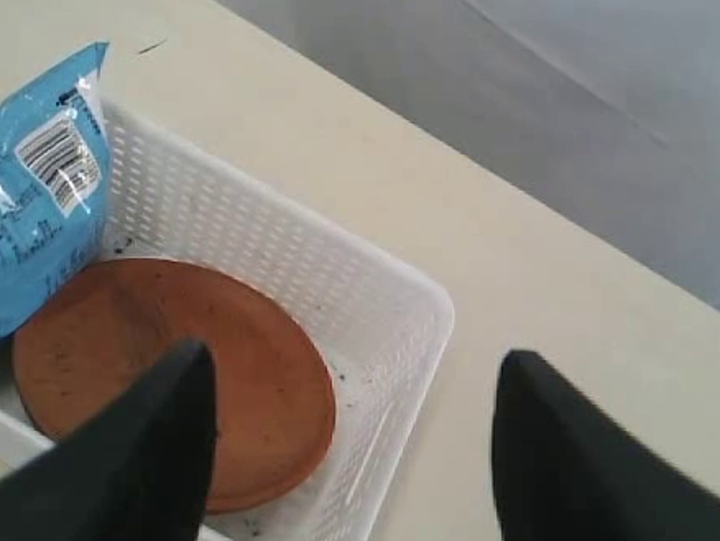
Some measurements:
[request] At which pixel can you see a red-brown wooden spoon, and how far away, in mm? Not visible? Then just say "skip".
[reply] skip
